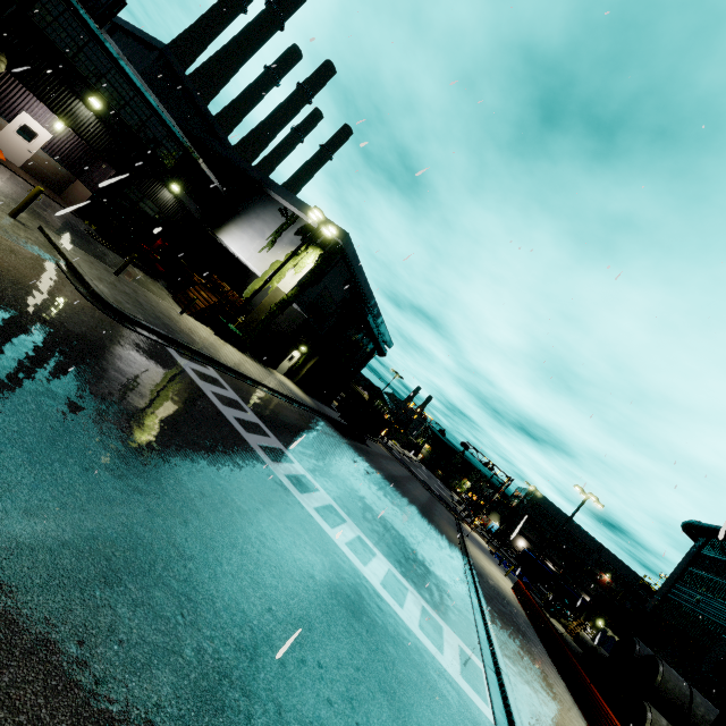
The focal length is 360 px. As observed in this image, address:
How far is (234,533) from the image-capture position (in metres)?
6.78

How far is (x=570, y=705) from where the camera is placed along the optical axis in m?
13.4

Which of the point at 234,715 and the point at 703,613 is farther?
the point at 703,613

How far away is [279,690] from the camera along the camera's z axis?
4.65m

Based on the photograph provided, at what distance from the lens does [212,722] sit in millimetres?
3713

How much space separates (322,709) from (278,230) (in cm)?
2650

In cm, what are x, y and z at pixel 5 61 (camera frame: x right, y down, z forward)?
(-1221, -1027, 1238)

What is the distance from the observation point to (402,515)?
21125 millimetres

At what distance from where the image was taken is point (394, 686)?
21.6 ft

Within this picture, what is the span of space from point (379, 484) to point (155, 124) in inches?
1022

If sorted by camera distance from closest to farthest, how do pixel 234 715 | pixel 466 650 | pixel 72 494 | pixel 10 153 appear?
pixel 234 715
pixel 72 494
pixel 466 650
pixel 10 153

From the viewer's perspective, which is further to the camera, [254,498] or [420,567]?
[420,567]

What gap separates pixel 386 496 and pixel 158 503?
18.3 m

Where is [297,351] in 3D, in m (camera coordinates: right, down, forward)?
(-5.58, -1.02, 31.05)

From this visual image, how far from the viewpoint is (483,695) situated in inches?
360

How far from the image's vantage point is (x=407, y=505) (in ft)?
85.6

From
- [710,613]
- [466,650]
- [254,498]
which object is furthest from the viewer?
[710,613]

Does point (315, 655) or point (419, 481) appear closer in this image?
point (315, 655)

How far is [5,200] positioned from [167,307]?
22.0 ft

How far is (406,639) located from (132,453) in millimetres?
7378

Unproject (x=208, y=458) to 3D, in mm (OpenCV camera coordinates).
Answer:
(-3626, 2245, 8500)

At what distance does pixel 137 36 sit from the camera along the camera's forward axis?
36.8m

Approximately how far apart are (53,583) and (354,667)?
4.89 metres
